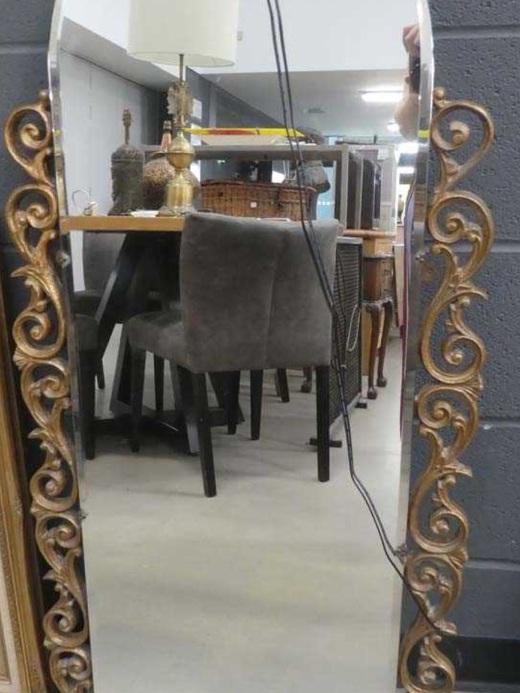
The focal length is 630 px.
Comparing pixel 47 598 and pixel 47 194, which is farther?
pixel 47 598

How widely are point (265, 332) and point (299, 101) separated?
0.31 m

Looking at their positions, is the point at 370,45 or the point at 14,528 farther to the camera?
the point at 14,528

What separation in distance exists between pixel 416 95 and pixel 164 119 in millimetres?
329

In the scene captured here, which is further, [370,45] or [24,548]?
[24,548]

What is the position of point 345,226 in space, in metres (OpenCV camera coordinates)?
(0.11, -0.16, 0.85)

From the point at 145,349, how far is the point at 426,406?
0.40m

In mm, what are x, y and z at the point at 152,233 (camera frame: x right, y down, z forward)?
(-147, -153, 845)

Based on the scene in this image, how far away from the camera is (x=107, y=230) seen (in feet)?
2.77

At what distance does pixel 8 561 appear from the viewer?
0.98 m

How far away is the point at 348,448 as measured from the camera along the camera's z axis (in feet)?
2.89

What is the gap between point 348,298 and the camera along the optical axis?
0.86m

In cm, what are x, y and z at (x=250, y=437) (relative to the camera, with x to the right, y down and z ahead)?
(-1, 13, 93)

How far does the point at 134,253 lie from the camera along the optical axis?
33.4 inches

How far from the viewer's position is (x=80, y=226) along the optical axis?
84 cm

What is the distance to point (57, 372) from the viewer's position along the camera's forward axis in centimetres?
87

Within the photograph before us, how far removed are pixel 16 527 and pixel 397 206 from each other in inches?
29.2

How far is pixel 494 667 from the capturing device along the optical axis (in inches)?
43.8

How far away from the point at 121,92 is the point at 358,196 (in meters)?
0.34

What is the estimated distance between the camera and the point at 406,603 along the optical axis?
1.07 meters

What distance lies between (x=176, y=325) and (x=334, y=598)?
0.46 meters
